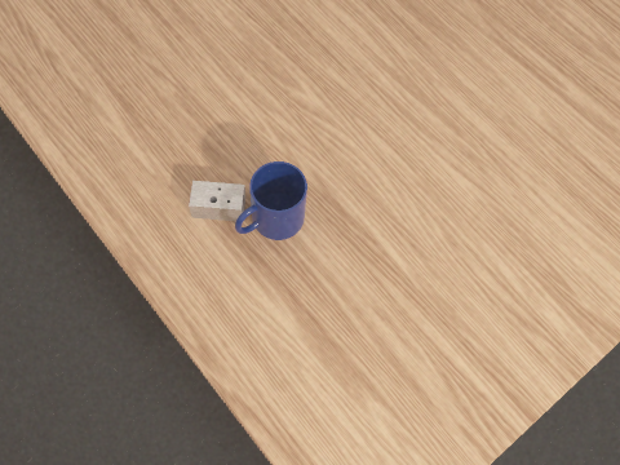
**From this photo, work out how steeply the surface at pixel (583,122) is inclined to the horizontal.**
Approx. 0 deg

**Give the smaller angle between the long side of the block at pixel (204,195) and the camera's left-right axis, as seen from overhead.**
Approx. 4 deg

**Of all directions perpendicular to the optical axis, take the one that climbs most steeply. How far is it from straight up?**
Approx. 66 deg

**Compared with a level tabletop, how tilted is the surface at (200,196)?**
Approx. 0 deg

